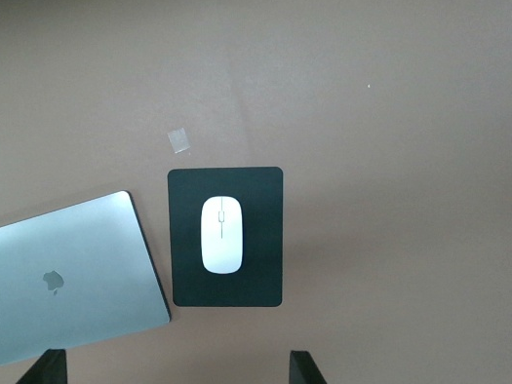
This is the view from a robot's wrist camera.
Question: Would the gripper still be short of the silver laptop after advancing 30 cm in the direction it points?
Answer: Yes.

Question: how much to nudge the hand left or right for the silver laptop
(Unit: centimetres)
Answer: Just about 19.8 cm to the left.

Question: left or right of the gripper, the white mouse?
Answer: Right!

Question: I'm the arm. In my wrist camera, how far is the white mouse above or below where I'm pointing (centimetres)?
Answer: I'd say 2.1 cm up.

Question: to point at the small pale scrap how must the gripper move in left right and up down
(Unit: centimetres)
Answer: Move 2.4 cm to the left and 13.7 cm up.

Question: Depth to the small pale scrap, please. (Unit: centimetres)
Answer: Looks like 52.7 cm.

